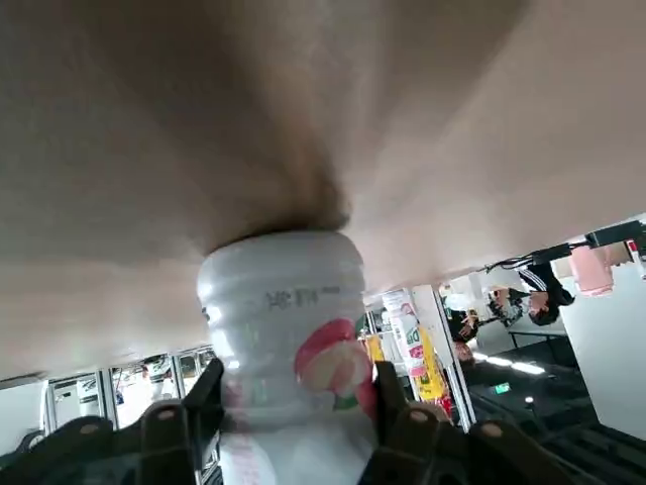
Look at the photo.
Is the spot at pixel column 322, row 273 more remote from the camera than the spot at pixel column 193, row 162? Return a boolean.
=> true
Quick check: how far is the spot at pixel column 603, row 282 from the bottle at column 288, row 355 in inches? Roughly is fine. Leave out the unit.
=> 48
How far does the bottle at column 288, row 355 lie from the point of view of this shot in inches? Roughly is fine. Leave out the unit.
=> 4
distance camera the spot at pixel column 195, row 399
(in inches) Roughly is fine. Leave out the unit.
=> 5
Depth of the spot at pixel column 603, row 282 minus depth of the spot at pixel column 535, row 179 in inches? Roughly is fine. Leave out the unit.
=> 35
